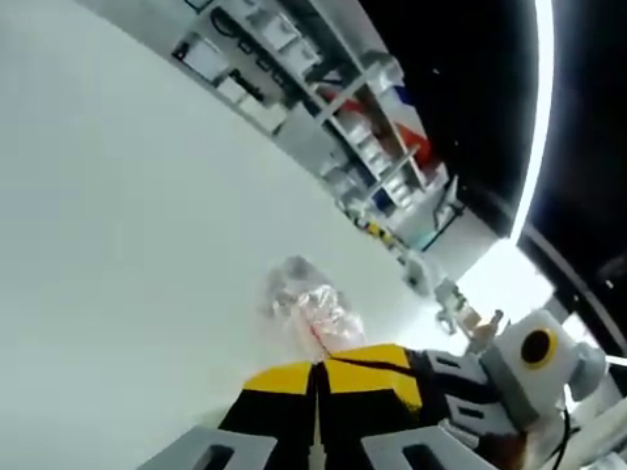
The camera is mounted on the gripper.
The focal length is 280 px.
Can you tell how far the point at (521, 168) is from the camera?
About 298.9 cm.

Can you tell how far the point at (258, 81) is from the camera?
About 259.7 cm.

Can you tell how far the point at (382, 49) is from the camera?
About 288.8 cm.

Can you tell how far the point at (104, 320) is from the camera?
About 7.5 cm.

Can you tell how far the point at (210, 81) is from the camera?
About 204.8 cm.

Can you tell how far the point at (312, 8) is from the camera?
About 177.5 cm.

